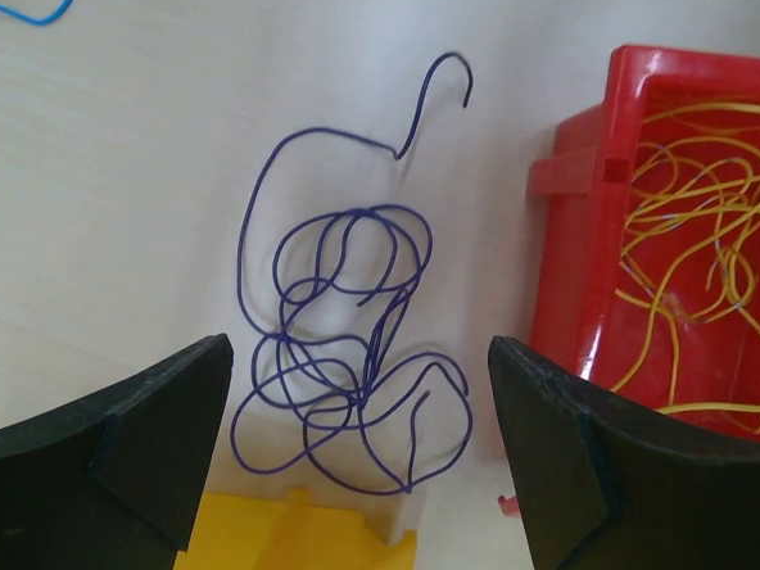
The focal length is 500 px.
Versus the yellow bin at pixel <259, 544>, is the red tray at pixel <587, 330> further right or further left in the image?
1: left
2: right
2
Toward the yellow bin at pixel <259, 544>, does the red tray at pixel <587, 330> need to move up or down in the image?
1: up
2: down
2
